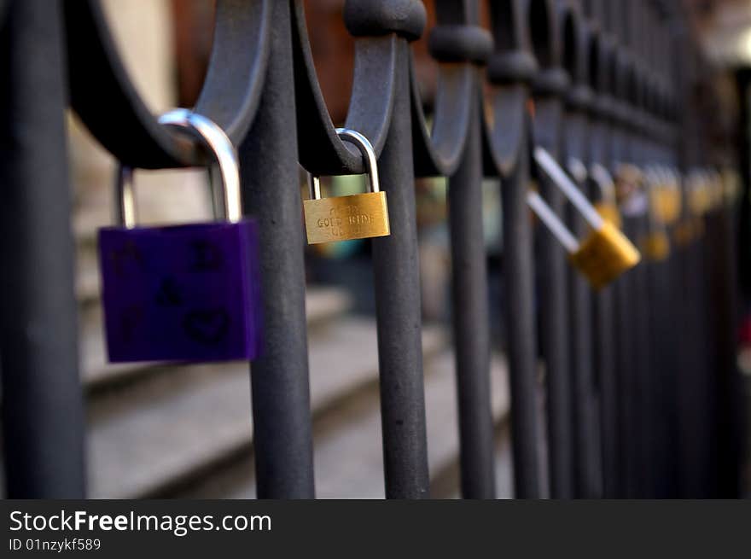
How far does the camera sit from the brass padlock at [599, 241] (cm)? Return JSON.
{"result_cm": 63.5}

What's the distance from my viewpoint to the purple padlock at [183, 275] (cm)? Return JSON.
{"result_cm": 37.4}

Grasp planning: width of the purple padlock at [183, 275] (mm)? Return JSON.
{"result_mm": 46}

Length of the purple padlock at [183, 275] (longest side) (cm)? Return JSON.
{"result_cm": 7.1}

